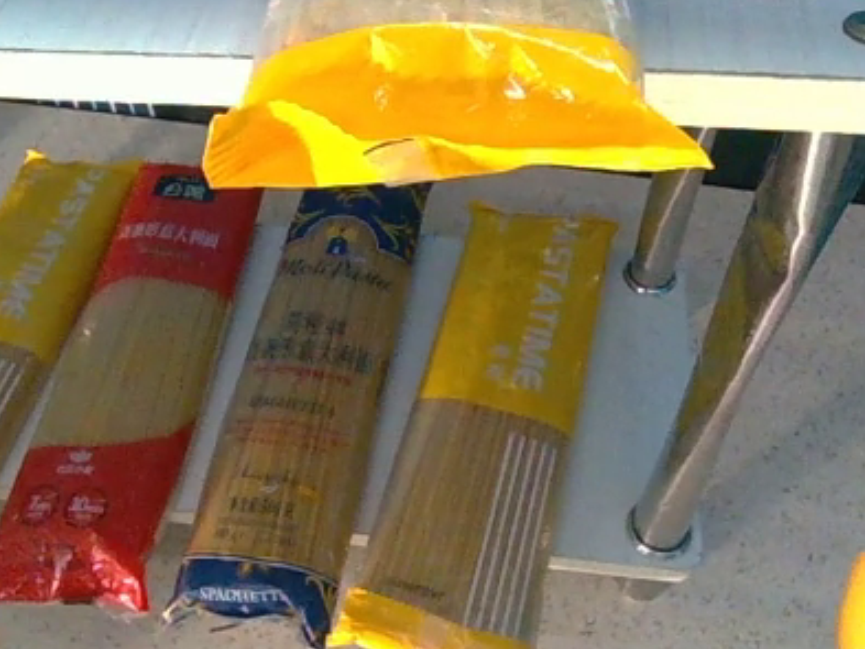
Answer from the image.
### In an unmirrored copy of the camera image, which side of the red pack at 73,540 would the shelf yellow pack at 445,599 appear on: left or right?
Right

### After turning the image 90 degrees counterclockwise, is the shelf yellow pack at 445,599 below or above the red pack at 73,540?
Above

